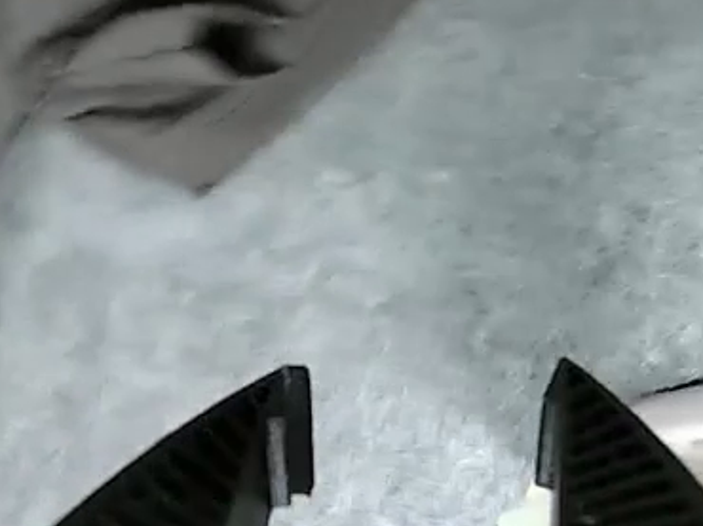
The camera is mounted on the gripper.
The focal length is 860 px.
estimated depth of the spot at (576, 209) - 21.4 cm
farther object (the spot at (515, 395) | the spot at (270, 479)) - the spot at (515, 395)
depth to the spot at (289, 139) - 20.6 cm
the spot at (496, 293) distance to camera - 22.3 cm
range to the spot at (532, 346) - 22.9 cm
